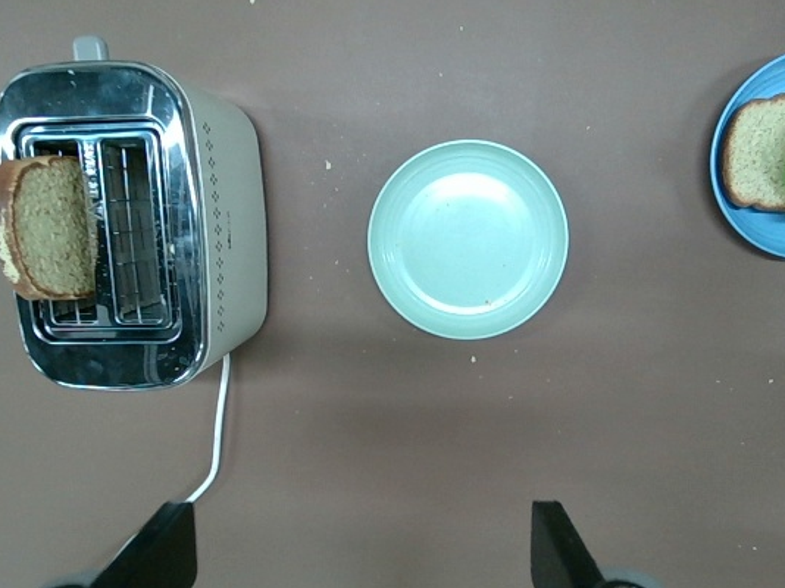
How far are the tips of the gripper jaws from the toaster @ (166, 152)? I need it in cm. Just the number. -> 34.2
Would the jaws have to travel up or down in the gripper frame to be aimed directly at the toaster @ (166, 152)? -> up
